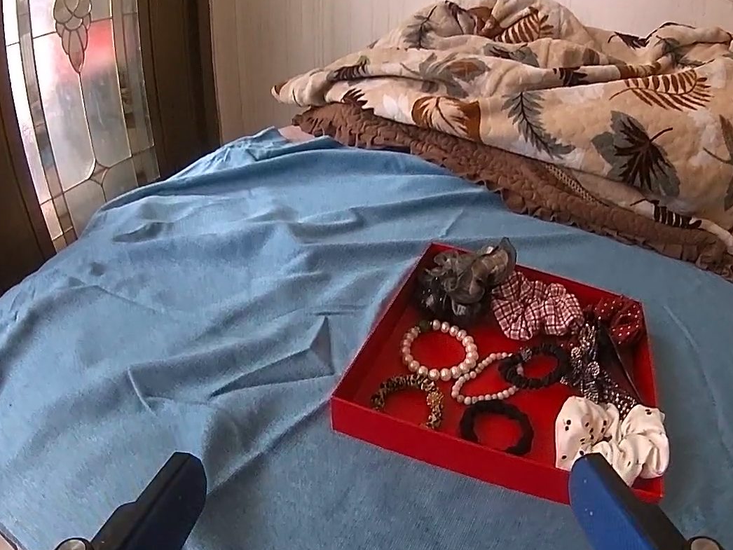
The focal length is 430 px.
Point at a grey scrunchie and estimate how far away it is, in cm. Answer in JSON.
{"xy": [462, 277], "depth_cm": 35.0}
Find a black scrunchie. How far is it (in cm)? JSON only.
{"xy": [496, 425], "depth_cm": 30.5}
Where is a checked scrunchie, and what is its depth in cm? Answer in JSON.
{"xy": [532, 304], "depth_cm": 37.3}
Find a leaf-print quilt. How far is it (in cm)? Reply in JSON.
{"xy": [589, 99], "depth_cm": 51.9}
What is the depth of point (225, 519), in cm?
22.6
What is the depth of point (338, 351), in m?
0.360
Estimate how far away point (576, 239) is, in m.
0.558
